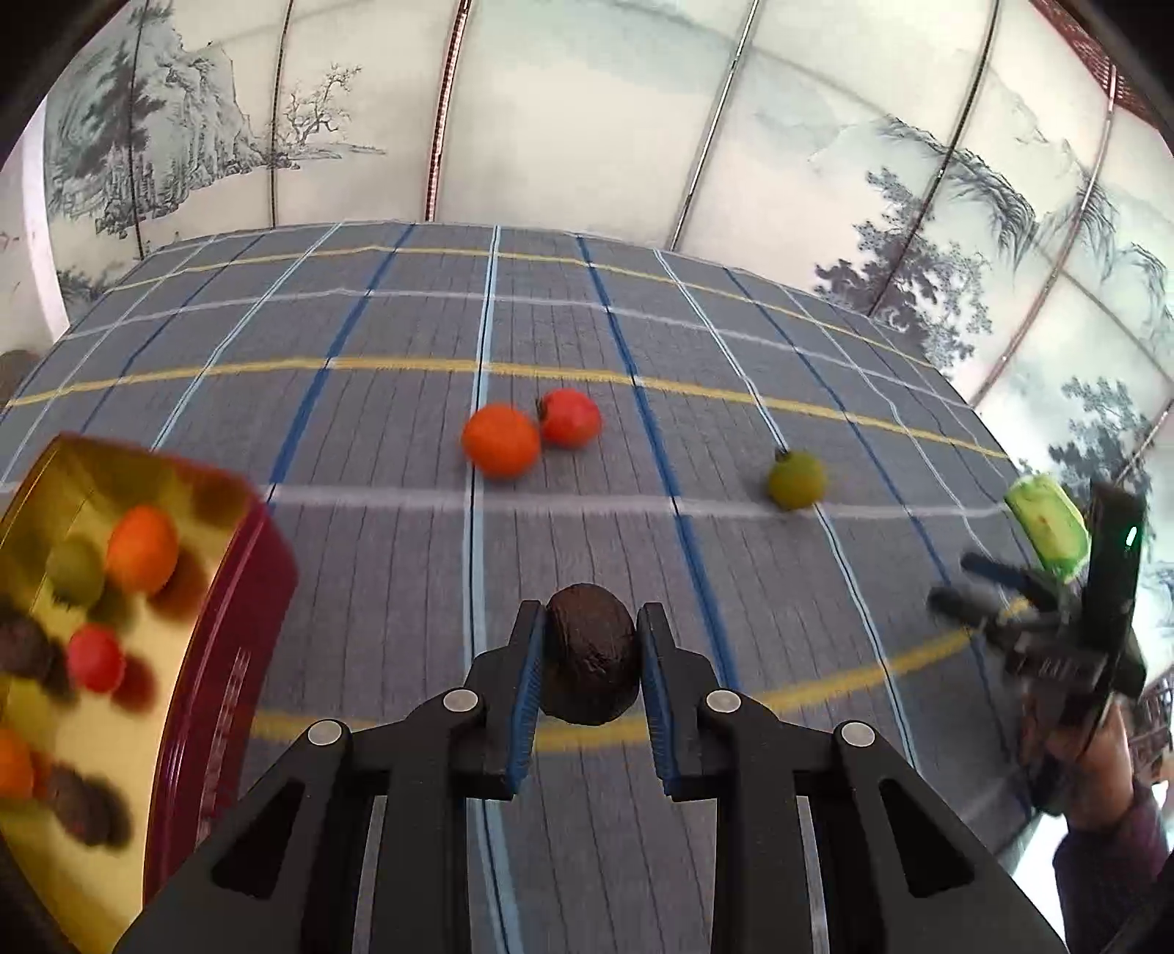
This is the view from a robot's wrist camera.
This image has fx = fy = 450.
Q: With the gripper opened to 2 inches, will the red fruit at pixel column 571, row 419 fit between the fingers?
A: Yes
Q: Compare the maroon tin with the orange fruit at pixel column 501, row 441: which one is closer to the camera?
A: Going with the maroon tin.
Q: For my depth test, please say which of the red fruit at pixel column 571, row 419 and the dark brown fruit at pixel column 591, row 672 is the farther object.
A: The red fruit sits farther back.
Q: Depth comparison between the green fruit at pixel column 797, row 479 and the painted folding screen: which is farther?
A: The painted folding screen.
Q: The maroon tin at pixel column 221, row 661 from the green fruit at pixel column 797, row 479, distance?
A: Close to 10.9 inches.
